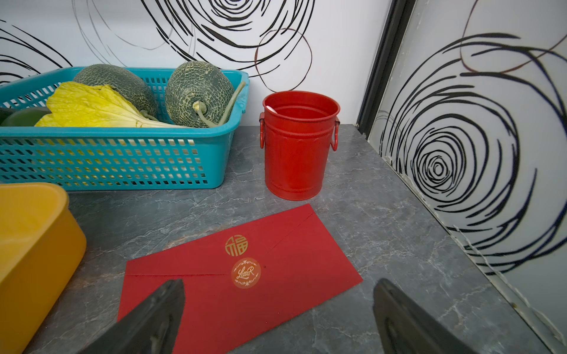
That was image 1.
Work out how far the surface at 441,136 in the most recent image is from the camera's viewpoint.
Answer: 12.6 in
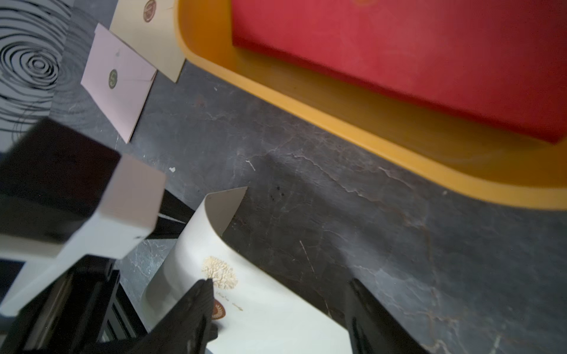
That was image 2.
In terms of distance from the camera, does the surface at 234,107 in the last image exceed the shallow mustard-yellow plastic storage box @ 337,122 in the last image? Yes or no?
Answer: yes
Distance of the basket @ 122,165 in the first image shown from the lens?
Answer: 9.7 in
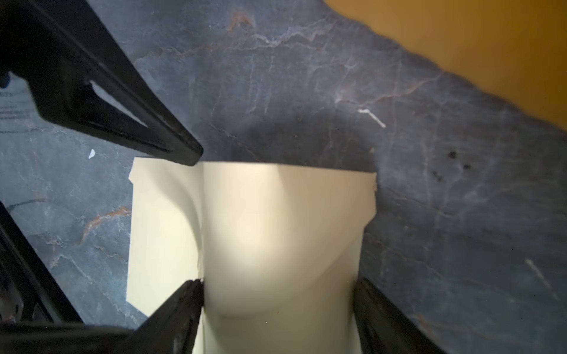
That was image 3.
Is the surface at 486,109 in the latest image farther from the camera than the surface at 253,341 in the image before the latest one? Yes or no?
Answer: no
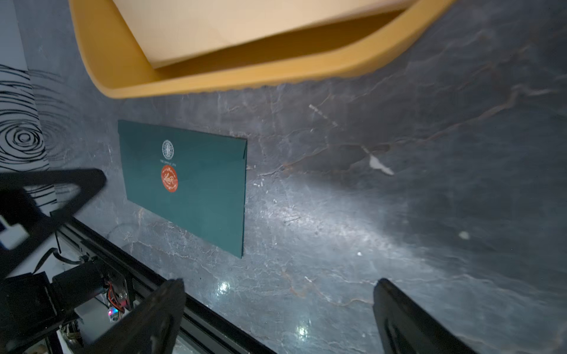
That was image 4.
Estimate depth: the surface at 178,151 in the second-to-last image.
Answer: 4.0 in
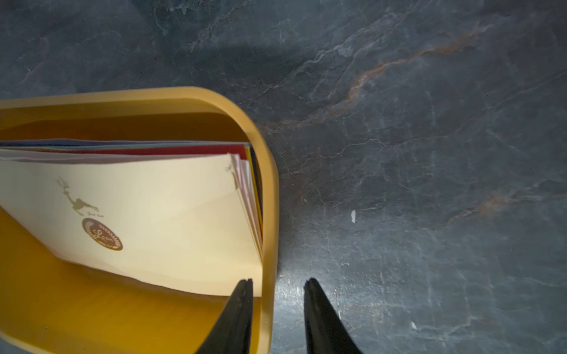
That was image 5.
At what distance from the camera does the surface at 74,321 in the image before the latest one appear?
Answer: 23.9 in
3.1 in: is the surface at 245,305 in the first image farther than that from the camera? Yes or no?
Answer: yes
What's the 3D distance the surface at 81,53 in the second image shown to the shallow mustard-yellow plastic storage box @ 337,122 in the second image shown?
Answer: 21.9 in
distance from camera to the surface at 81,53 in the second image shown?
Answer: 15.4 in
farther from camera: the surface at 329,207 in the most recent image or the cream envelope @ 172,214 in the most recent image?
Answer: the surface at 329,207 in the most recent image
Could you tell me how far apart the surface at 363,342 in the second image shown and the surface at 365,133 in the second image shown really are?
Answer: 3.1 in
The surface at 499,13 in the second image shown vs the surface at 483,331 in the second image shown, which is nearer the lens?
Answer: the surface at 499,13 in the second image shown
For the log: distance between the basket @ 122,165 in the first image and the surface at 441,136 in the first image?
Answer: 18.4 in
